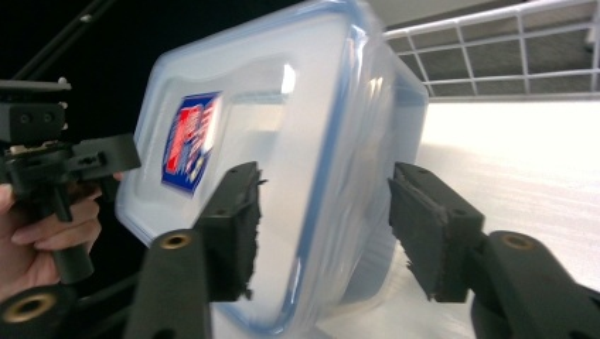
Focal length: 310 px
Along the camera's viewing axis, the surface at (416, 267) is 3.4 in out.
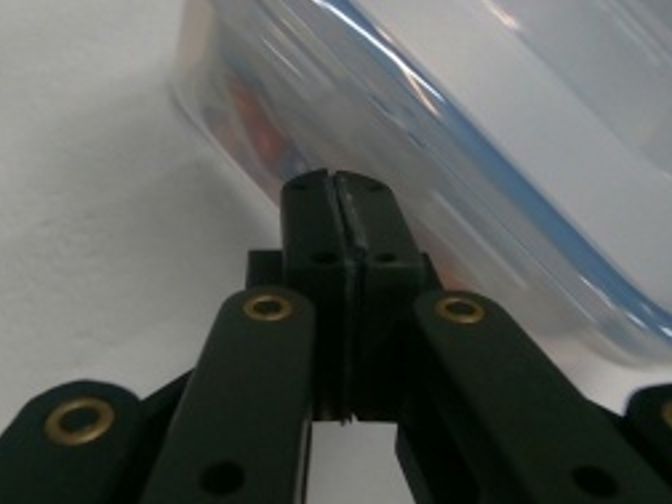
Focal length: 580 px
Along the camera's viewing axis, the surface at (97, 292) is 4.8 in out.
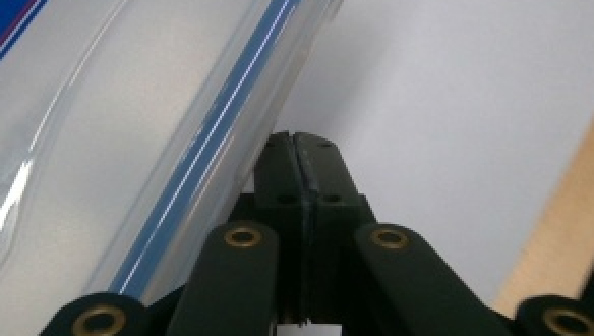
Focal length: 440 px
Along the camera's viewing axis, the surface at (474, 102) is 6.6 in out.
